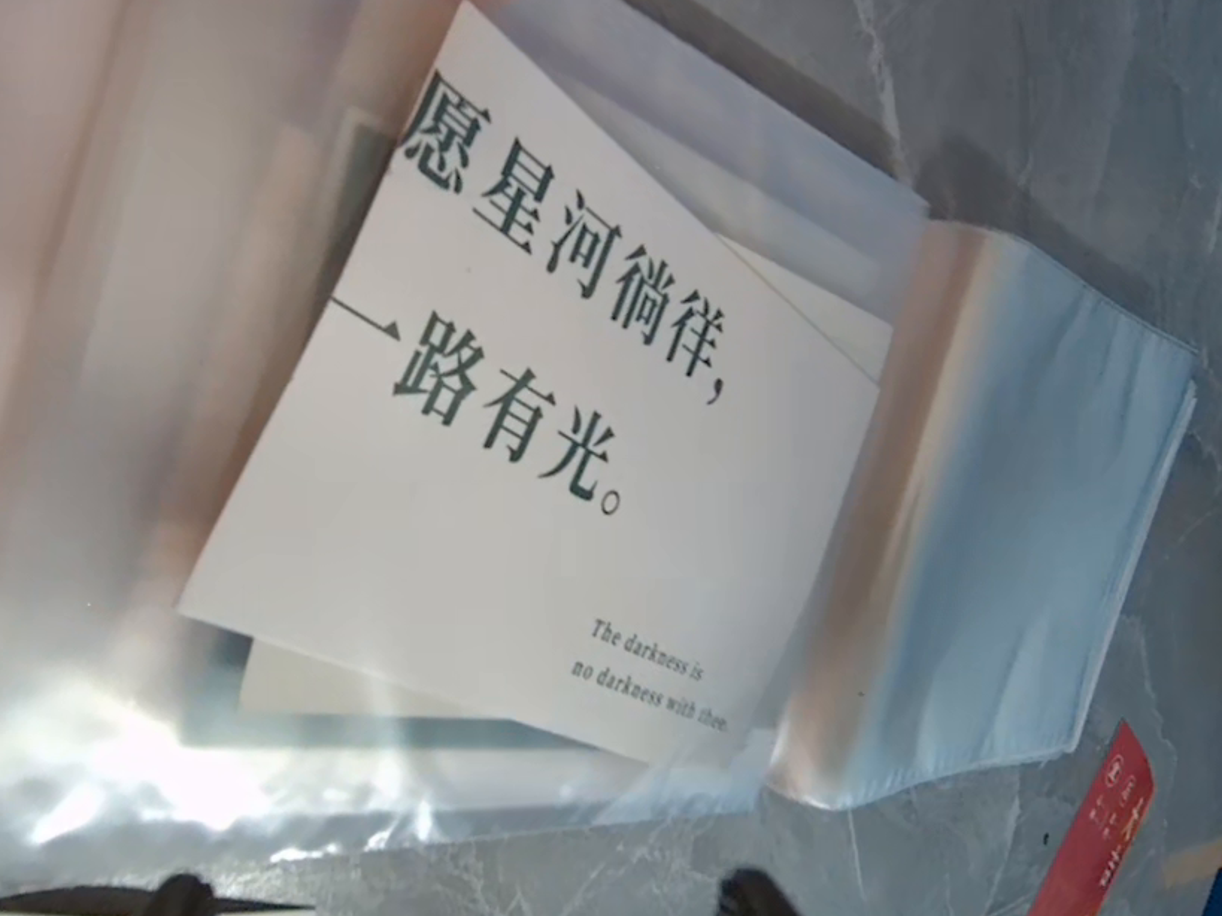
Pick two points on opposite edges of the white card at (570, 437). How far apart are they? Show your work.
Physical size ≈ 9.3 cm
Opposite edges: (447, 698), (681, 206)
Size in the image = √((681 − 447)² + (698 − 206)²) = 545 px
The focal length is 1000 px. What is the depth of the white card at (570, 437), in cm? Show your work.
Distance = focal length × physical size / size in the image = 1000 × 9.3 / 545 = 17.1 cm
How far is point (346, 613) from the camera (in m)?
0.16
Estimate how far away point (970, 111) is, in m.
0.27
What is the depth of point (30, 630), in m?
0.14
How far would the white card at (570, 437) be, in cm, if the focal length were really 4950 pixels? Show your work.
Distance = focal length × physical size / size in the image = 4950 × 9.3 / 545 = 84.5 cm
